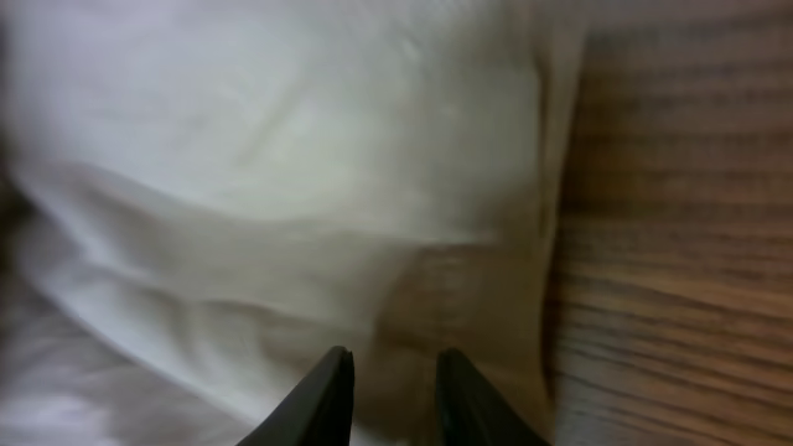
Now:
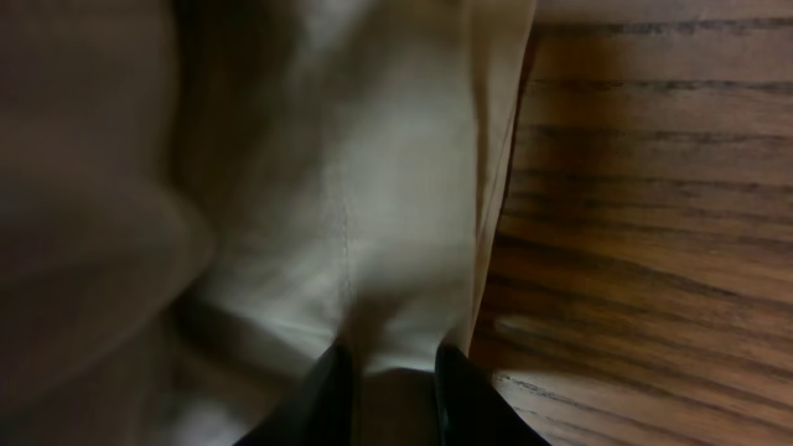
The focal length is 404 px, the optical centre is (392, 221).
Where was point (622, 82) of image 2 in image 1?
[631, 172]
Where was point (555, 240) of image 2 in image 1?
[592, 275]
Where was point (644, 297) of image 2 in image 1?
[660, 312]
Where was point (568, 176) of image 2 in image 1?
[598, 232]
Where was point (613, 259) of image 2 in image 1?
[635, 286]
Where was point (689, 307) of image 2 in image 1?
[693, 318]
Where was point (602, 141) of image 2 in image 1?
[620, 209]
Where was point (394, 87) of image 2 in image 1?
[475, 177]
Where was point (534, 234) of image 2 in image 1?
[577, 271]
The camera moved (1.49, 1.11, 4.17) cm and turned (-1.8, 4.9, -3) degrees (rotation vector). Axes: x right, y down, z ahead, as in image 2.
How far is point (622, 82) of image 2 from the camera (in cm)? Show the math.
Same point in image 1: (631, 172)
Lens distortion: small
With the camera's turn undone = (631, 172) rotated by (1.8, -4.9, 3) degrees = (590, 173)
Parallax in y = 173 − 82 = 91 px
Pixels from centre = 173 − 221 = -48 px
Depth = (focal length × move down − pixels from centre × move ahead) / parallax = (404 × 1.11 − (-48) × 4.17) / 91 = (448.44 − (-200.16)) / 91 = 648.6 / 91 = 7.1 cm
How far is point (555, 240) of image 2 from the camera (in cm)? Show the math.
Same point in image 1: (592, 275)
Lens distortion: small
With the camera's turn undone = (592, 275) rotated by (1.8, -4.9, 3) degrees = (547, 269)
Parallax in y = 269 − 240 = 29 px
Pixels from centre = 269 − 221 = 48 px
Depth = (focal length × move down − pixels from centre × move ahead) / parallax = (404 × 1.11 − 48 × 4.17) / 29 = (448.44 − 200.16) / 29 = 248.28 / 29 = 8.6 cm
